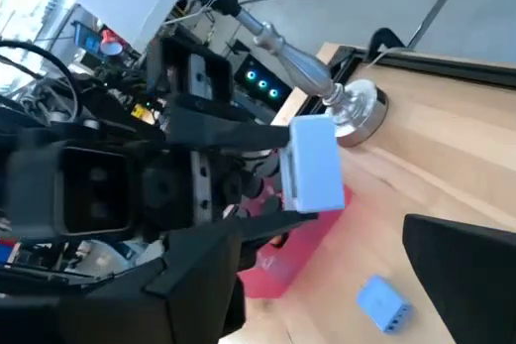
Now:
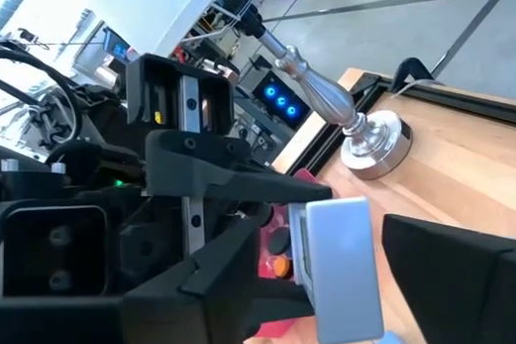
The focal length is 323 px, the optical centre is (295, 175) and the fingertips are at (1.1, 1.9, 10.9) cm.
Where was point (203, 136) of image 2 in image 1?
[209, 101]
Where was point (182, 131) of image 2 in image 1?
[193, 95]
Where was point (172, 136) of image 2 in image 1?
[186, 98]
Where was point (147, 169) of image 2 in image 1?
[167, 124]
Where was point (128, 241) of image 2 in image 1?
[149, 182]
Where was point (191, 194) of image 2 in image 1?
[202, 146]
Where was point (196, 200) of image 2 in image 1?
[203, 156]
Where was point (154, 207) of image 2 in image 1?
[168, 158]
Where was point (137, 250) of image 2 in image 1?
[156, 189]
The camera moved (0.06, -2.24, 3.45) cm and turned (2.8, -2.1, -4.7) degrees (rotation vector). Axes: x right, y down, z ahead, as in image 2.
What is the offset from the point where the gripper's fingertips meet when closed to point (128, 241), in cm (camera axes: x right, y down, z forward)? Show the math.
Same point in image 1: (149, 182)
Lens distortion: small
Without the rotation = (149, 182) rotated by (-2.8, 2.1, 4.7) degrees = (162, 186)
Disparity in y = 186 - 241 = -55 px
Pixels from centre = 186 - 175 = 11 px
Depth = (focal length · move down - pixels from centre · move ahead) / disparity = (323 · (-2.24) - 11 · 3.45) / (-55) = (-723.52 - 37.95) / (-55) = -761.47 / (-55) = 13.8 cm
Right of the camera = (x - centre x) · depth / focal length = (128 - 295) · 13.8 / 323 = -7.1 cm
Down from the camera = (y - centre y) · depth / focal length = (241 - 175) · 13.8 / 323 = 2.8 cm
From the fingertips = (right, down, depth) - fingertips = (-7.1, 2.8, 13.8) - (1.1, 1.9, 10.9) = (-8.2, 0.9, 2.9) cm
Between the fingers? no
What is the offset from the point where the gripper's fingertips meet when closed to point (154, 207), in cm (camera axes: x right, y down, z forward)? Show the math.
Same point in image 1: (168, 158)
Lens distortion: small
Without the rotation = (168, 158) rotated by (-2.8, 2.1, 4.7) degrees = (183, 164)
Disparity in y = 164 - 207 = -43 px
Pixels from centre = 164 - 175 = -11 px
Depth = (focal length · move down - pixels from centre · move ahead) / disparity = (323 · (-2.24) - (-11) · 3.45) / (-43) = (-723.52 - (-37.95)) / (-43) = -685.57 / (-43) = 15.9 cm
Right of the camera = (x - centre x) · depth / focal length = (154 - 295) · 15.9 / 323 = -6.9 cm
Down from the camera = (y - centre y) · depth / focal length = (207 - 175) · 15.9 / 323 = 1.6 cm
From the fingertips = (right, down, depth) - fingertips = (-6.9, 1.6, 15.9) - (1.1, 1.9, 10.9) = (-8.0, -0.3, 5.0) cm
Between the fingers? no
